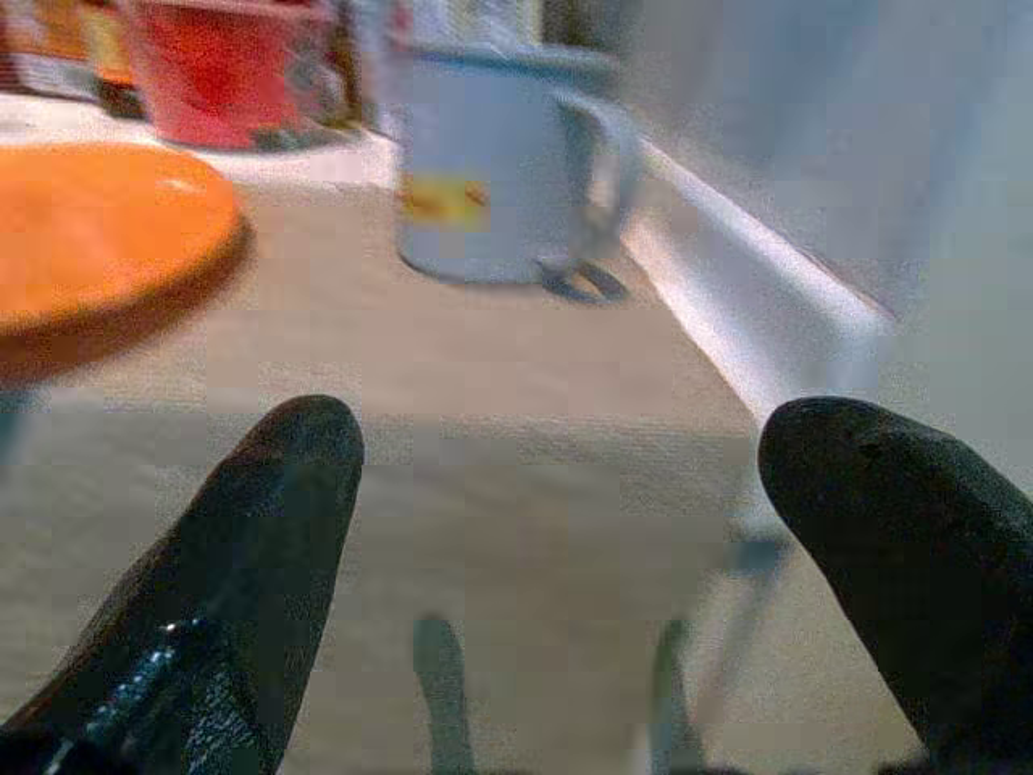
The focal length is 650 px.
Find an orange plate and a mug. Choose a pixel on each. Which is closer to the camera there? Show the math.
Orange plate: at (87, 201), depth ≈ 27.2 cm
Mug: at (507, 129), depth ≈ 21.9 cm
Comparison: 21.9 < 27.2
Answer: mug
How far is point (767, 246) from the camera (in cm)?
21.7
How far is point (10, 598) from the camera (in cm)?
19.8
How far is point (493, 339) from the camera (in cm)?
21.1
